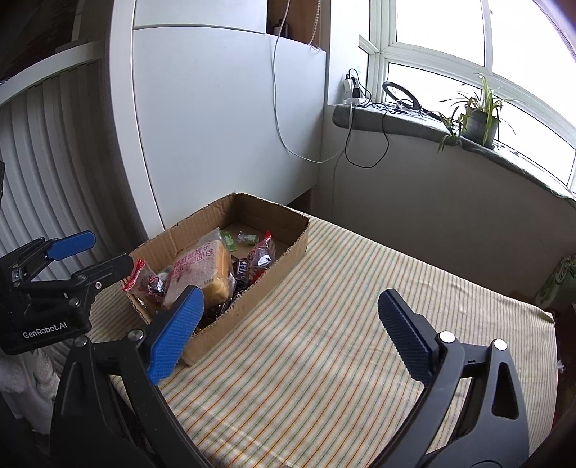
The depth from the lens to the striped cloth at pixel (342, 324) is 262 millimetres.
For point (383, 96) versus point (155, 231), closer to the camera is point (155, 231).
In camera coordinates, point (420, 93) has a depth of 1017 millimetres.
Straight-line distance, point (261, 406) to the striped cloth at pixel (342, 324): 145 millimetres.
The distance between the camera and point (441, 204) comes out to 606 millimetres.
